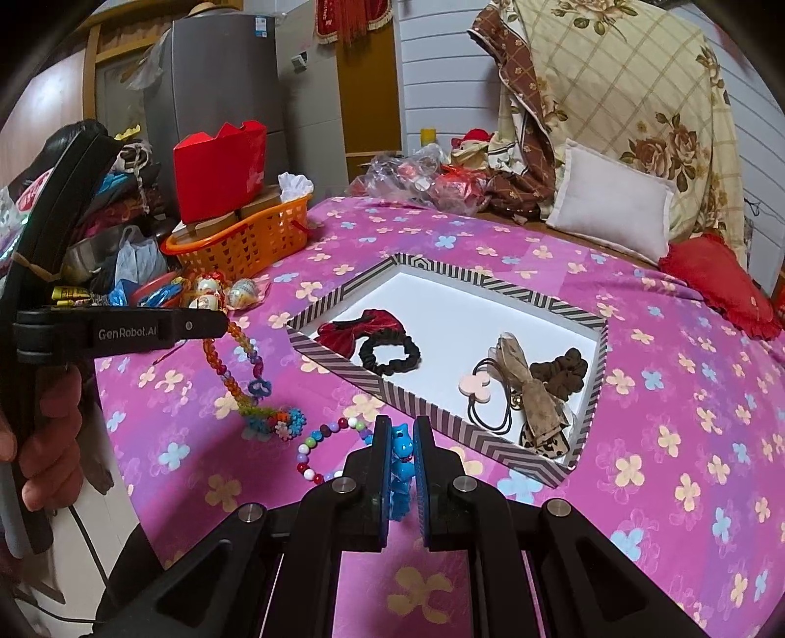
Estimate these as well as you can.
Input: The black scrunchie at (385, 337) width in cm? Don't use digits.
Output: six centimetres
Input: distance from the black scrunchie at (385, 337) to the orange basket at (244, 249) in cm? Don't use digits.
Output: thirty-five centimetres
Input: Please give distance of the pink flowered bedspread at (181, 441) from the striped cardboard tray at (516, 457). Report lengths in cm. Don't use digits.
Output: thirty-three centimetres
